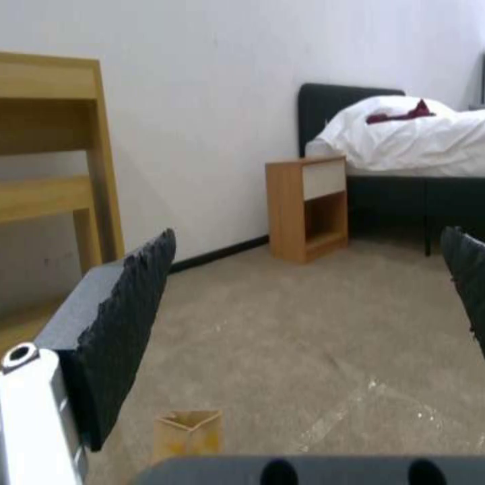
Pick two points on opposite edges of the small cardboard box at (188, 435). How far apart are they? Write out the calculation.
Real size: about 14.8 cm
Endpoints: (153, 437), (222, 435)
Size in the image = sqrt((222 - 153)^2 + (437 - 435)^2) = 69 px
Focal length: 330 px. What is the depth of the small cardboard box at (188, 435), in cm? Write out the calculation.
Depth = focal length * real size / size in the image = 330 * 14.8 / 69 = 70.8 cm
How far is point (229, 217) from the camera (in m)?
2.163
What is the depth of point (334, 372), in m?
0.978
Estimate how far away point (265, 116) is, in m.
2.277
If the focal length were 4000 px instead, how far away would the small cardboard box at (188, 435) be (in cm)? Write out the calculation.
Depth = focal length * real size / size in the image = 4000 * 14.8 / 69 = 858.0 cm
